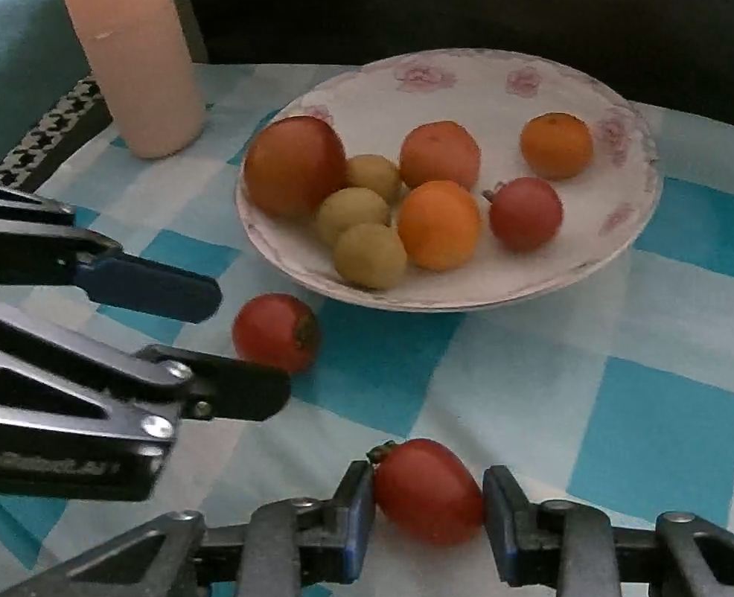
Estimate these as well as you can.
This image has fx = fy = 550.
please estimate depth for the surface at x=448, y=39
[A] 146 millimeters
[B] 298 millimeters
[B] 298 millimeters

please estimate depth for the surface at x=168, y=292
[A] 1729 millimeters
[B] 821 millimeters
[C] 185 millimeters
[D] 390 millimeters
[C] 185 millimeters

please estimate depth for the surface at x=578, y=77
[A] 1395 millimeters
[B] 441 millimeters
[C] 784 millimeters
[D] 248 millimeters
[D] 248 millimeters

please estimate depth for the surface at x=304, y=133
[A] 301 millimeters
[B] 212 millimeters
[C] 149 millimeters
[B] 212 millimeters

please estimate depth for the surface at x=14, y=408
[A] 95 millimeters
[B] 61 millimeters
[A] 95 millimeters

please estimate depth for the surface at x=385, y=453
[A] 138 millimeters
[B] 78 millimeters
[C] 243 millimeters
[A] 138 millimeters

